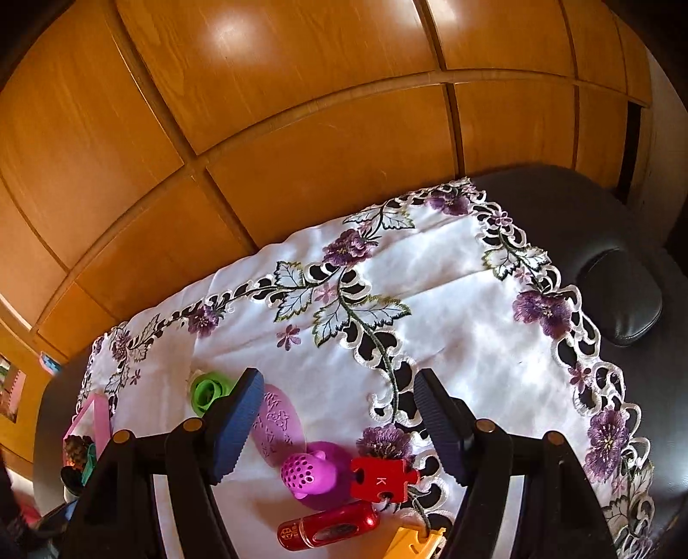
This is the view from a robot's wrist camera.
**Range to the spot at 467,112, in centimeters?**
Maybe 30.1 cm.

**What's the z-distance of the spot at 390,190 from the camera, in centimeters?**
Its depth is about 39.2 cm.

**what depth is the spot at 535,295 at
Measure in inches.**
Around 7.7 in.

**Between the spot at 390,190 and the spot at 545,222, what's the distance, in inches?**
Looks like 9.5 in.

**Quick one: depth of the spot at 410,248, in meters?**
The spot at 410,248 sits about 0.276 m away.

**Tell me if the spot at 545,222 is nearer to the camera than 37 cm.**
yep

